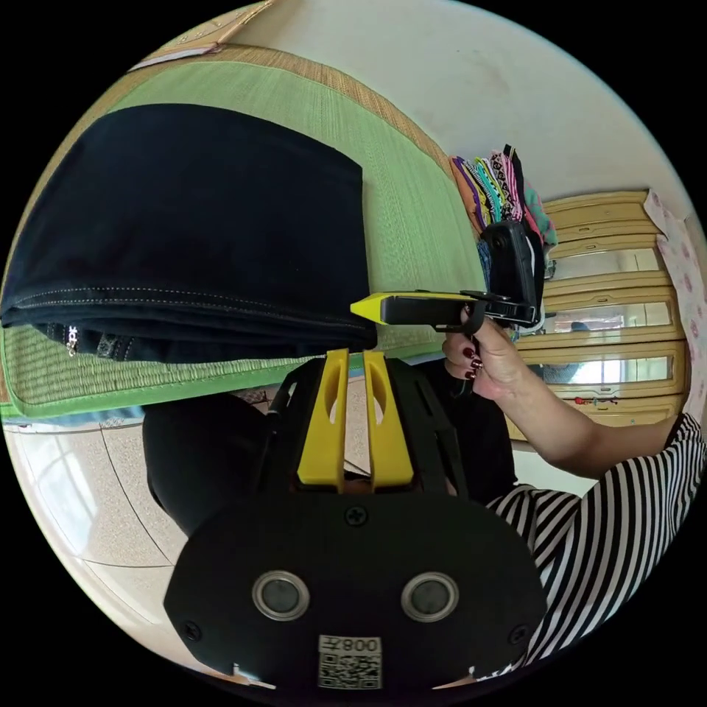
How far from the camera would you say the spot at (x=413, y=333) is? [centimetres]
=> around 38.3 centimetres
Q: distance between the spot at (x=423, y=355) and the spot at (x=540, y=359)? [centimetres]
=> around 188.8 centimetres
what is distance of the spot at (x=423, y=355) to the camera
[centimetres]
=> around 40.1 centimetres
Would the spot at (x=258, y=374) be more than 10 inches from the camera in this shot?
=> no
